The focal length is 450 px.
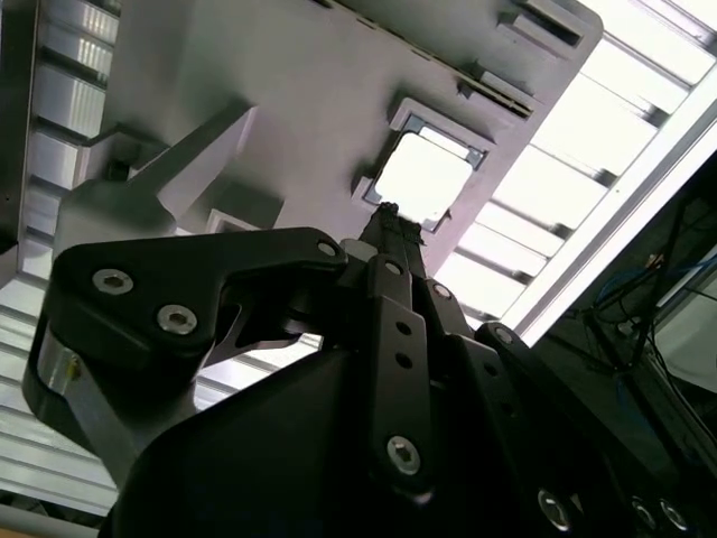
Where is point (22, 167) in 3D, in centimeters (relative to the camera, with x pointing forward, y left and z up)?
(25.0, 19.0, 5.7)

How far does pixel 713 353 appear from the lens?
4.105ft

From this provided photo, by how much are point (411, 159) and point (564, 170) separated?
0.095 meters

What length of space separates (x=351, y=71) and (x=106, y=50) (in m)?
0.131

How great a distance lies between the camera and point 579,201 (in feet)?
0.883

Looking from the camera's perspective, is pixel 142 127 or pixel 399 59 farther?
pixel 142 127

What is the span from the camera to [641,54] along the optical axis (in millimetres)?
225

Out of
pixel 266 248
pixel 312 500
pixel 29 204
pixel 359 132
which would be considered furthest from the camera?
pixel 29 204

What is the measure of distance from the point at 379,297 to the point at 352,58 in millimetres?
169

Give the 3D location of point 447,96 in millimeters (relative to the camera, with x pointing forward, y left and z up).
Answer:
(234, -48, 90)

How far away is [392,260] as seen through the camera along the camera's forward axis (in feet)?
0.406

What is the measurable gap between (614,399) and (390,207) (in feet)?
5.670

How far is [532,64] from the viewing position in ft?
0.732

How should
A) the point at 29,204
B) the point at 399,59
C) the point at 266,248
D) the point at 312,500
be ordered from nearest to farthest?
1. the point at 312,500
2. the point at 266,248
3. the point at 399,59
4. the point at 29,204

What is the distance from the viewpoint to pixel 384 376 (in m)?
0.077

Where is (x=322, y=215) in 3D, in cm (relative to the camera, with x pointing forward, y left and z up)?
(27.3, 2.1, 3.1)

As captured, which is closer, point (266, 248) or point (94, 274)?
point (94, 274)

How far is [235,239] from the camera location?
0.333ft

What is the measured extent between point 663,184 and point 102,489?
0.554 m

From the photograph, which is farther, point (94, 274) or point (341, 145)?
point (341, 145)

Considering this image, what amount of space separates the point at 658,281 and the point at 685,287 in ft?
0.400

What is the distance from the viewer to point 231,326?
0.322 feet

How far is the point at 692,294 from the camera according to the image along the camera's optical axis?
1140mm
